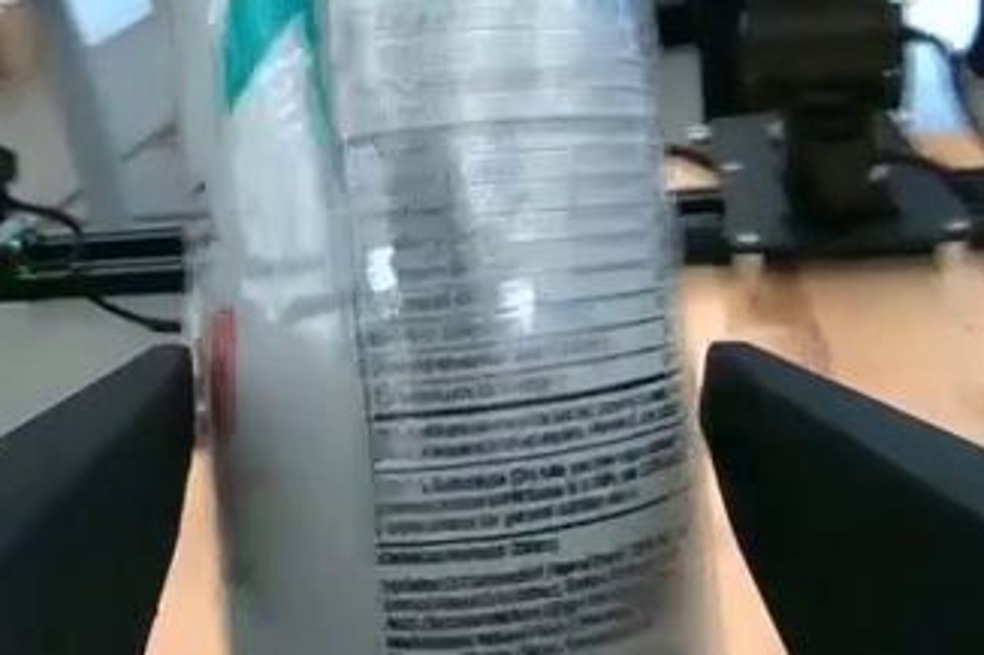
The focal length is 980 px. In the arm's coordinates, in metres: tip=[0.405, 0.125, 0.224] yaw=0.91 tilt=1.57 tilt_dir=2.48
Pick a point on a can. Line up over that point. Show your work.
Can: at (436, 173)
Spot straight below the gripper: (461, 373)
Error right in the picture ~ 0.000 m
Error up in the picture ~ -0.006 m (measured parallel to the ground, though from here the point appears above the landing spot)
Picture right, in the arm's axes = (cos(yaw), sin(yaw)) = (cos(0.91), sin(0.91)) = (0.614, 0.790)
Picture up, in the arm's axes = (-sin(yaw), cos(yaw)) = (-0.790, 0.614)
Move = error right * picture right + error up * picture up = 0.000 * (0.614, 0.790) + (-0.006) * (-0.790, 0.614) = (0.005, -0.004) m
Target = tip + move = (0.405, 0.125) + (0.005, -0.004) = (0.410, 0.121) m
Length of the move = sqrt(0.005**2 + (-0.004)**2) = 0.006 m
Lined up before moving (within 0.02 m)? 0.006 < 0.02, so yes
